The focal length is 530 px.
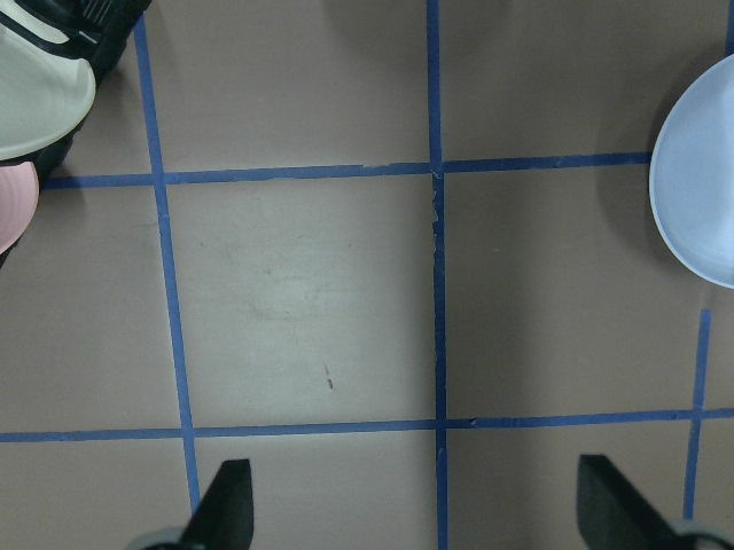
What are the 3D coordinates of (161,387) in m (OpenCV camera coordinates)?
(-0.197, 0.104, 0.500)

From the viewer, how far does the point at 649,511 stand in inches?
4.51

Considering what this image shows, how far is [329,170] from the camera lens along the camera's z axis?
1.505ft

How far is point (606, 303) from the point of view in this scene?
18.97 inches

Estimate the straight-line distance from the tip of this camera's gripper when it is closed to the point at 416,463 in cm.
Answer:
37.7

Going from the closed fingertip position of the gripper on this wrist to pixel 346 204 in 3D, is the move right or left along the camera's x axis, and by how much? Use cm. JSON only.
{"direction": "left", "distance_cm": 3.3}

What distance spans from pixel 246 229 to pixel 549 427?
0.34 m

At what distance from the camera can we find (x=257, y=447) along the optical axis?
0.51 meters

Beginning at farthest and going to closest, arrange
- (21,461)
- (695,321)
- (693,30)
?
(21,461), (695,321), (693,30)

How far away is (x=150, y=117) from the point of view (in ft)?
1.48

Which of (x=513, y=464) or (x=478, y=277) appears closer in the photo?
(x=478, y=277)

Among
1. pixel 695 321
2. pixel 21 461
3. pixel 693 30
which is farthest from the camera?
pixel 21 461

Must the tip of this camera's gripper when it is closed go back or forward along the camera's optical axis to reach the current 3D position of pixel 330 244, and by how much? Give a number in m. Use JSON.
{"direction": "forward", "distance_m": 0.312}

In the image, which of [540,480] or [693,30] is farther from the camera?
[540,480]

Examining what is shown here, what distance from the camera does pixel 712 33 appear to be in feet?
1.43

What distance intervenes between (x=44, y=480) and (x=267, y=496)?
221mm

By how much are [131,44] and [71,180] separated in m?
0.13

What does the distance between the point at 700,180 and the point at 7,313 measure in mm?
628

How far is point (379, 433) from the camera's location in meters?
0.51

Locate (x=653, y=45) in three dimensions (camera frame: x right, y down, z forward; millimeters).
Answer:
(233, -191, 437)

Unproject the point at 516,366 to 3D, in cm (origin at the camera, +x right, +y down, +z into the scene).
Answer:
(13.6, 8.3, 49.4)

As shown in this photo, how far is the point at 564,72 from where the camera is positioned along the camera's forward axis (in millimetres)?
441

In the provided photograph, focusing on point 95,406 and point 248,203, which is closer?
point 248,203

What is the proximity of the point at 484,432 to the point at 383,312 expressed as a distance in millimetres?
154

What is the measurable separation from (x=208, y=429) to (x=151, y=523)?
0.12 m

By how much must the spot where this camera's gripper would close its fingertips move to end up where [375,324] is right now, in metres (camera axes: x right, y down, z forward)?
(-0.007, -0.014, 0.327)

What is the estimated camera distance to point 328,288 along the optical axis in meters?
0.48
